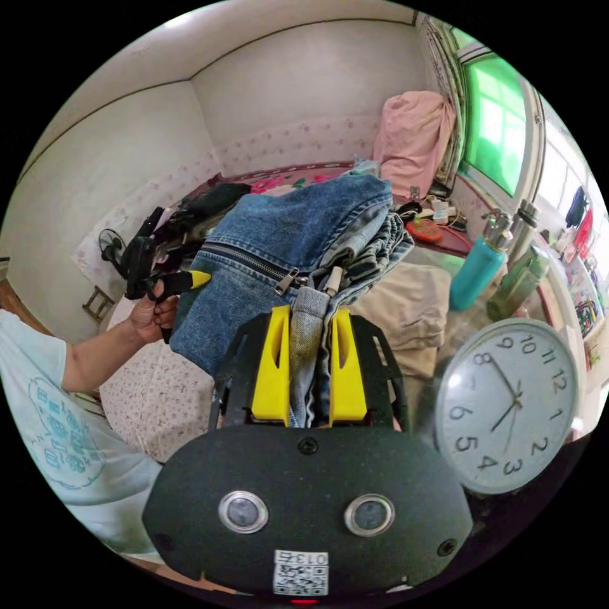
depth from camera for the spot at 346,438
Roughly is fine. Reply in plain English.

From the lens, the spot at 346,438 is about 5 cm away.

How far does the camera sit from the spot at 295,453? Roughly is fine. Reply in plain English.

From the lens, the spot at 295,453 is about 4 cm away.

